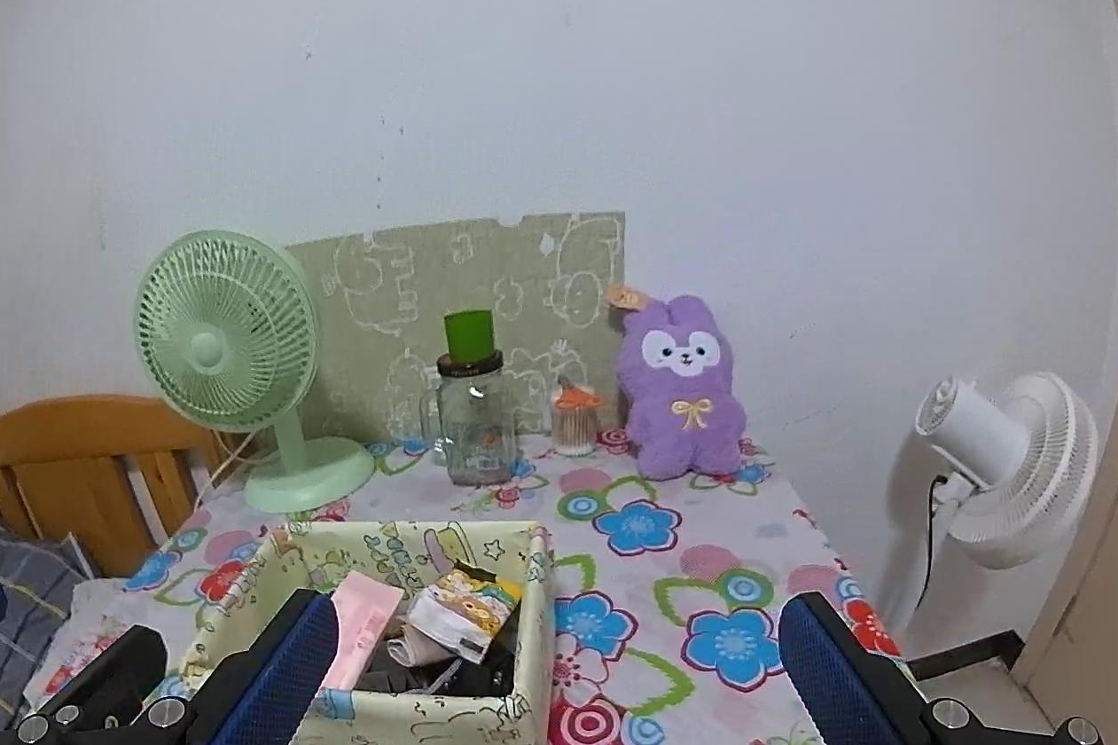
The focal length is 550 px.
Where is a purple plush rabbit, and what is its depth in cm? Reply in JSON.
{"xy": [676, 360], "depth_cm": 59.1}
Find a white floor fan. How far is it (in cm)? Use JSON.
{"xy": [1021, 456], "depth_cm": 52.5}
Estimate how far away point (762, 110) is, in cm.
56.0
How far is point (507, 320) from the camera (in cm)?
67.4
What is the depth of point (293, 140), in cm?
56.4
